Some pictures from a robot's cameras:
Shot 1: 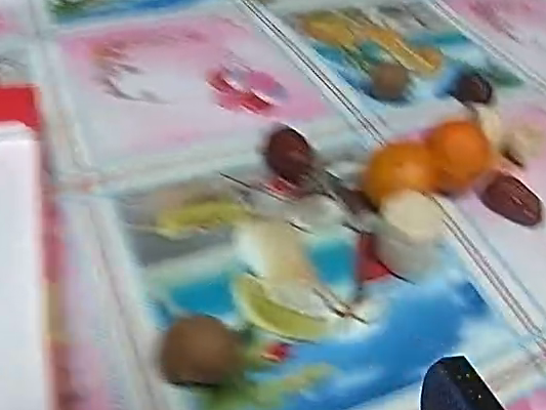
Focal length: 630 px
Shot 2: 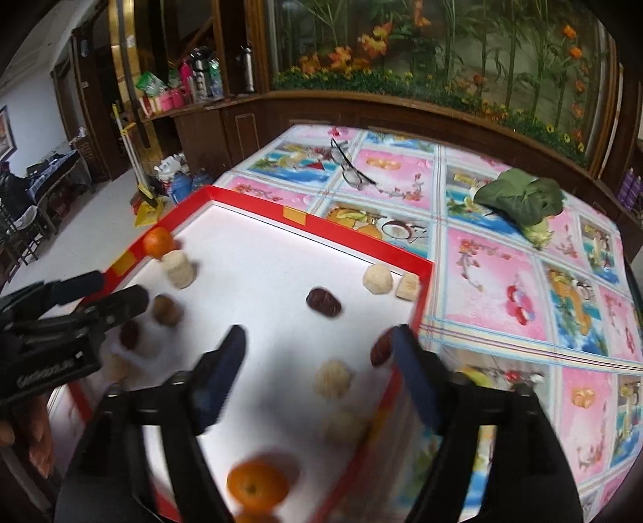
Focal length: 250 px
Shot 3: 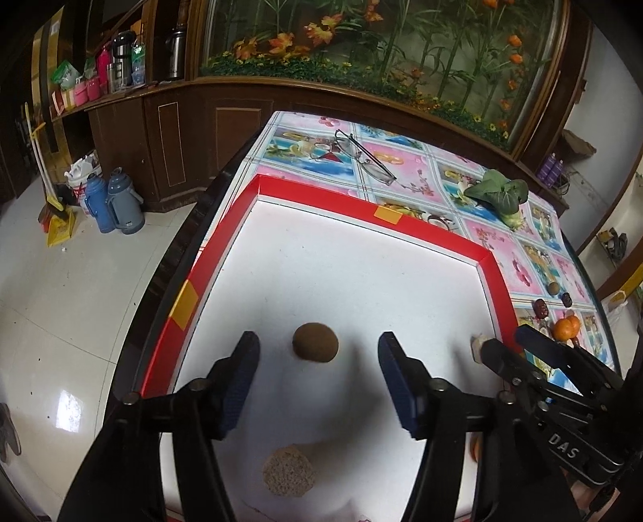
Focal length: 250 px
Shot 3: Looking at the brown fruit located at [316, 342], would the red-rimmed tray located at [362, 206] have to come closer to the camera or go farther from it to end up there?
closer

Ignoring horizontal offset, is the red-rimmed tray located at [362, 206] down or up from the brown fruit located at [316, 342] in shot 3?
up

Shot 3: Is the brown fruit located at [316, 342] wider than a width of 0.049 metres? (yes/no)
no

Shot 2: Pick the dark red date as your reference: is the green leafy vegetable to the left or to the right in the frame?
right

